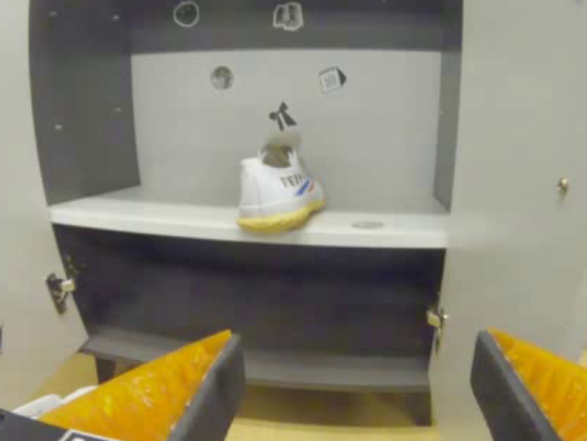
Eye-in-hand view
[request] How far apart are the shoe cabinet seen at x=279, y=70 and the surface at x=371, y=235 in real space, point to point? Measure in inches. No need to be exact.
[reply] 14 inches
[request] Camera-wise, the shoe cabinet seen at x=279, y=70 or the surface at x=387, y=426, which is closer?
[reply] the surface at x=387, y=426
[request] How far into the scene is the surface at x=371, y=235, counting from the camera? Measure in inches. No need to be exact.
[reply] 17 inches
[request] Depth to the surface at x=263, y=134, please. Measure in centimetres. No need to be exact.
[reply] 70 centimetres
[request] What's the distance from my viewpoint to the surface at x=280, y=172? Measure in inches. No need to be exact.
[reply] 17 inches
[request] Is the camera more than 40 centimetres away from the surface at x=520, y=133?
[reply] no
